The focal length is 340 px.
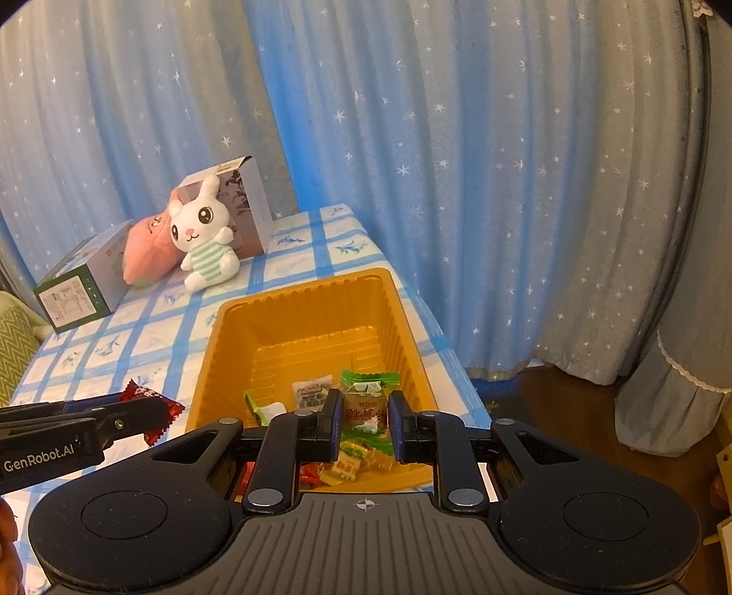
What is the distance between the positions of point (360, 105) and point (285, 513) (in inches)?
30.49

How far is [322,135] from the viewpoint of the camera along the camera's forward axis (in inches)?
29.02

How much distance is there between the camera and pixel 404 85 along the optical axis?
630 millimetres

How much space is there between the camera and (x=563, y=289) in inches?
39.25

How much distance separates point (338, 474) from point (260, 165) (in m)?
0.715

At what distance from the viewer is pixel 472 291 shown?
0.965m

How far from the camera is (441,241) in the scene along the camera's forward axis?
2.771ft

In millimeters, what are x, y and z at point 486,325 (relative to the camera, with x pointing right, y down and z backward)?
(393, 28, -1063)

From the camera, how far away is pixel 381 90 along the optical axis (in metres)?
0.640

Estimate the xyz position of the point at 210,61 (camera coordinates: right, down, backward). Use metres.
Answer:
(-0.338, -0.562, -0.541)

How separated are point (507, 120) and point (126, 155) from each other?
1.036 meters

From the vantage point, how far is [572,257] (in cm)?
91.6

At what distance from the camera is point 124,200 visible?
2.689 feet

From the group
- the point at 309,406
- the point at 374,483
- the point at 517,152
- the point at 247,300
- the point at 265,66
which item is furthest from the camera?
the point at 517,152

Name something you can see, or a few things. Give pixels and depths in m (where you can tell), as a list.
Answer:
- green-ended clear wrapper (368, 398)
- white sachet (311, 396): 0.333 m

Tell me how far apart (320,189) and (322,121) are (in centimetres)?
17.7

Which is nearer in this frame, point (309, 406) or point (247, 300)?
point (309, 406)

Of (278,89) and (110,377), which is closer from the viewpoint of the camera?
(110,377)
